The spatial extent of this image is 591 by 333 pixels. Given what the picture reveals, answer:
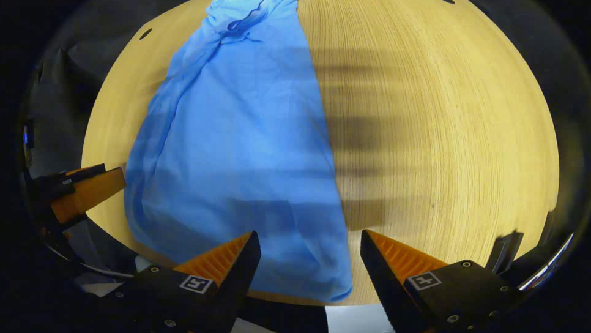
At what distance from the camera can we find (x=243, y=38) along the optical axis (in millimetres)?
227

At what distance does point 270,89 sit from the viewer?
0.21 m

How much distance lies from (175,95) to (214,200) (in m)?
0.18

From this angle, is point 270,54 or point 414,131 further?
point 270,54

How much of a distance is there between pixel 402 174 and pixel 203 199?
0.21 m

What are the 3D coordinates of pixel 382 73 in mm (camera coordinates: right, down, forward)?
(102, -124, 191)

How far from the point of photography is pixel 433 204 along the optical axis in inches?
6.37

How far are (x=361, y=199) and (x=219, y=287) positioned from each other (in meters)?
0.15

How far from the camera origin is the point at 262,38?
225mm

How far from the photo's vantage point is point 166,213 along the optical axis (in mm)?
205

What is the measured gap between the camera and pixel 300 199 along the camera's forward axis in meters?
0.18

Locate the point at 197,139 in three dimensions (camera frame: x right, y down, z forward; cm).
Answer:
(-11.7, -3.5, 21.1)

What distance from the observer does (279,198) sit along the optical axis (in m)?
0.19

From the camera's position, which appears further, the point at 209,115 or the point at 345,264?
the point at 209,115

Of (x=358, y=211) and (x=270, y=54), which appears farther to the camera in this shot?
(x=270, y=54)

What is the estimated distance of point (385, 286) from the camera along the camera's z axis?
83 millimetres

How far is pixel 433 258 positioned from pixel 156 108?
358mm

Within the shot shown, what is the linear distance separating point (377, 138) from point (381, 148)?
0.01 meters

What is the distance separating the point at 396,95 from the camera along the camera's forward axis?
18.4 cm

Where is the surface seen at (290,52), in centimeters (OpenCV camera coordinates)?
(-0.9, -16.7, 21.5)

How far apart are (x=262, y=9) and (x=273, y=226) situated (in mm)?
371
